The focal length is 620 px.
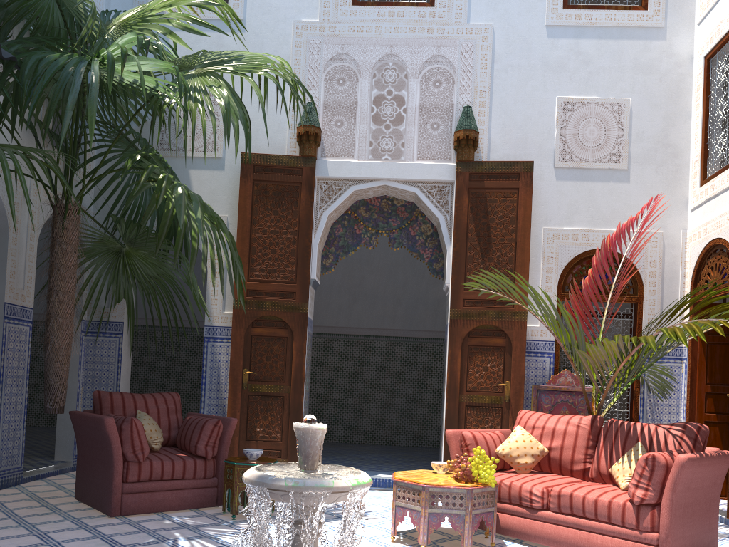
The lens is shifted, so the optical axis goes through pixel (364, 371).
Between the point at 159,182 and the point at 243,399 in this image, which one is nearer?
the point at 159,182

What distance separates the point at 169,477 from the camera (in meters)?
3.50

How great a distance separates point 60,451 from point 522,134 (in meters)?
4.34

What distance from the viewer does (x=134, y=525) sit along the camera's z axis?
3195 mm

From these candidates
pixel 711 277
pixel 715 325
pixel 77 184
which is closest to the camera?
pixel 715 325

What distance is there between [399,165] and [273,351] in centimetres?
174

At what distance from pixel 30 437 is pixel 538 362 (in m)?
5.12

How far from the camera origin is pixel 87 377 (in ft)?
16.2

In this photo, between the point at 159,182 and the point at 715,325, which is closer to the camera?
the point at 715,325

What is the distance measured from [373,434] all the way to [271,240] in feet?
11.1

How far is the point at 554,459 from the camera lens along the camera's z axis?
3529 mm

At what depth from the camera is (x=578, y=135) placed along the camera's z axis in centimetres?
478

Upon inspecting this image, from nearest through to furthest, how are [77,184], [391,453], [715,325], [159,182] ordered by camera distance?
[715,325]
[159,182]
[77,184]
[391,453]

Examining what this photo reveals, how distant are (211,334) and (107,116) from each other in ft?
6.39

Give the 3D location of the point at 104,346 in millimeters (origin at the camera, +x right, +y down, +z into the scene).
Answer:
(-2056, -202, 4928)

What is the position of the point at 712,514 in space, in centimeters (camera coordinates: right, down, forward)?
(168, 69, 302)

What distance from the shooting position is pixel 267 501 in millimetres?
1826

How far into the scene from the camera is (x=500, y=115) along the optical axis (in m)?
4.83

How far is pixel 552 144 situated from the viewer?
480 centimetres

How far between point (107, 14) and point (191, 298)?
3730mm

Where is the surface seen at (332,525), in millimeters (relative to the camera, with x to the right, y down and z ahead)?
(-179, 850, 3445)

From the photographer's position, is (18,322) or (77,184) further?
(77,184)

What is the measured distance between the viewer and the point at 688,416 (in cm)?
458
